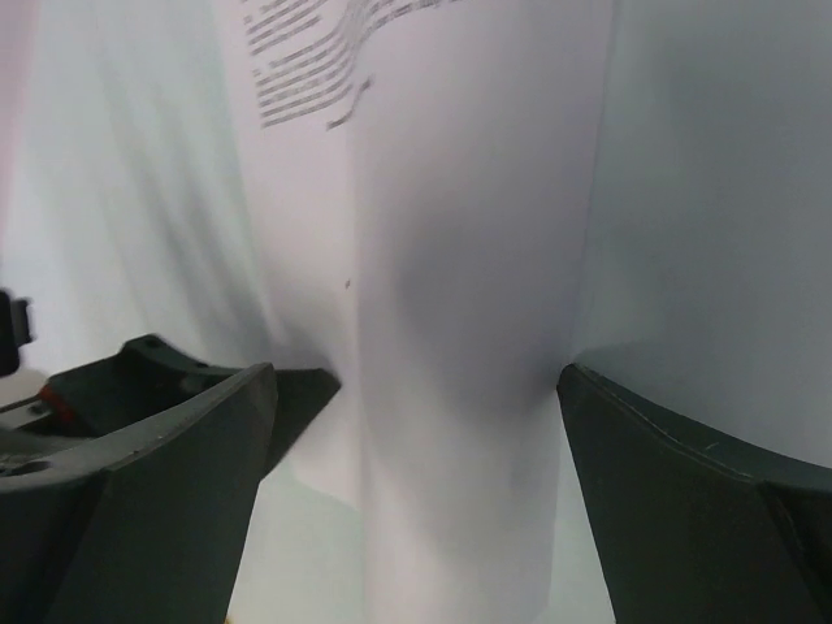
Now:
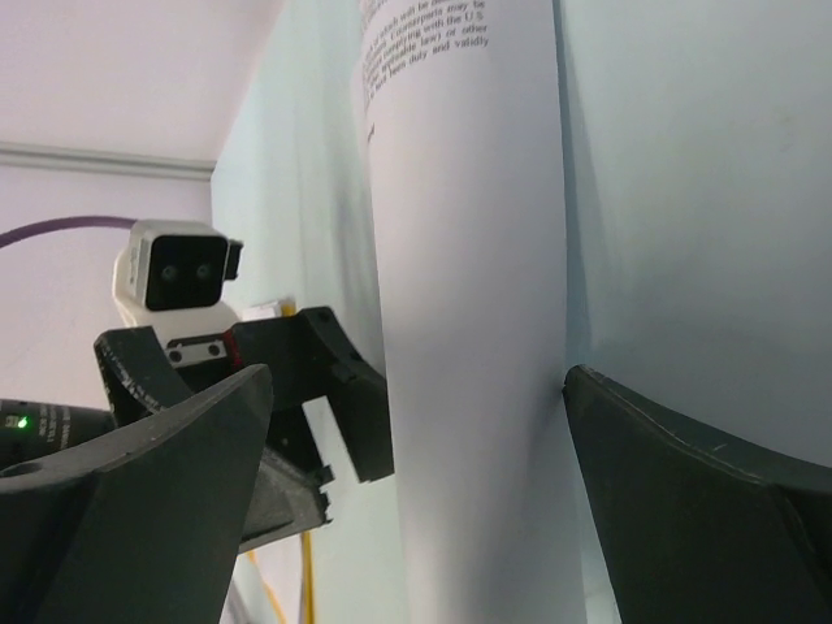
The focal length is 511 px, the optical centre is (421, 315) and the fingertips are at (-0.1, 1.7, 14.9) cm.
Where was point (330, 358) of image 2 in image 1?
[176, 375]
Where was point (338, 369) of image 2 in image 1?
[190, 381]
